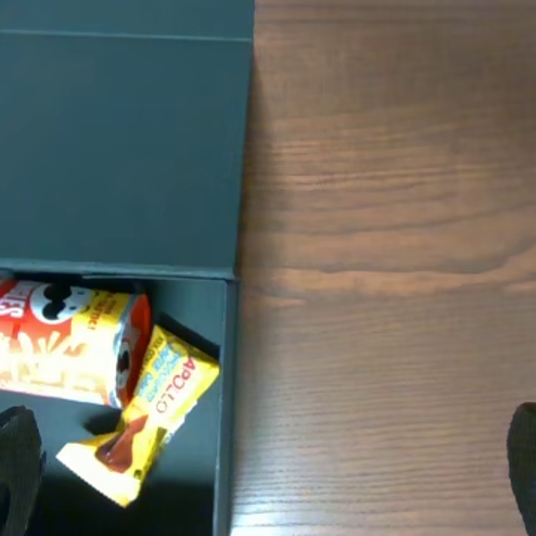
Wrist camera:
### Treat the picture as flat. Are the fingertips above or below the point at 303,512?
In the picture, the fingertips are above the point at 303,512.

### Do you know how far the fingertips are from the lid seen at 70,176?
I'd put it at 234 millimetres.

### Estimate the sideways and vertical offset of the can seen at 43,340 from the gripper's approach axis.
It's 123 millimetres to the left and 75 millimetres down in the gripper's frame.

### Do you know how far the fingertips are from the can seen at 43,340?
I'd put it at 208 millimetres.

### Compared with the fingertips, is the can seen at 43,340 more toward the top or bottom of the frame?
The can seen at 43,340 is nearer the top of the frame than the fingertips.

